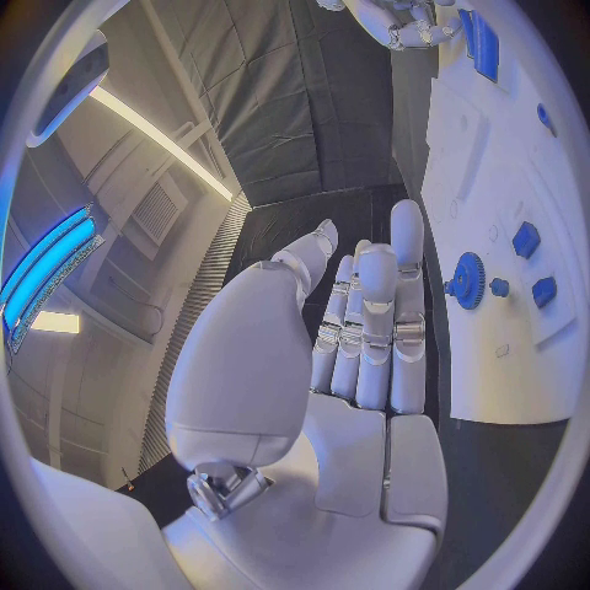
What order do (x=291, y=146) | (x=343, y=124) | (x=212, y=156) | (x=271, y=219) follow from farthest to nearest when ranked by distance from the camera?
1. (x=212, y=156)
2. (x=271, y=219)
3. (x=291, y=146)
4. (x=343, y=124)

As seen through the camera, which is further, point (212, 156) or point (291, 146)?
point (212, 156)

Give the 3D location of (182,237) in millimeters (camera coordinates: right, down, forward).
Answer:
(-1296, -514, 1564)

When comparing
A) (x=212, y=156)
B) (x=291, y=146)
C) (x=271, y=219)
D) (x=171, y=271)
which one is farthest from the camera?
(x=212, y=156)

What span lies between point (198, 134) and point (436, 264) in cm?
260.0

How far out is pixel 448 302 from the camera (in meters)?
0.214

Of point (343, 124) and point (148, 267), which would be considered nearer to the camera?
point (343, 124)

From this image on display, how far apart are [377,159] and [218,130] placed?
1142 mm

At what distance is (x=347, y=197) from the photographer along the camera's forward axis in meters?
1.029

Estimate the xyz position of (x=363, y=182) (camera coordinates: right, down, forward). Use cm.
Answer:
(44.8, -62.5, 100.6)

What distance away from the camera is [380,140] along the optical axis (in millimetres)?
787

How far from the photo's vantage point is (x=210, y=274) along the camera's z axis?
1.229 m

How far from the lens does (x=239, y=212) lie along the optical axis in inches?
55.74

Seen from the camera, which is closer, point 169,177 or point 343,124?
point 343,124

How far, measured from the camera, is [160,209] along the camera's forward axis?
1329 millimetres

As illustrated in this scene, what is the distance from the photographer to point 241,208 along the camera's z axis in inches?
56.14

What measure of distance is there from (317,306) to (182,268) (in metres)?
1.556

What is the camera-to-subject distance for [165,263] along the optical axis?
1.403 metres

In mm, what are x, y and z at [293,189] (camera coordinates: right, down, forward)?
(-39, -629, 1153)

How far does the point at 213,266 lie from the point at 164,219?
0.881 meters

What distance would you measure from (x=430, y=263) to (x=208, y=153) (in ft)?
9.561

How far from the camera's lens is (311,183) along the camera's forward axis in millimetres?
1090

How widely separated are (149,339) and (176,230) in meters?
0.970
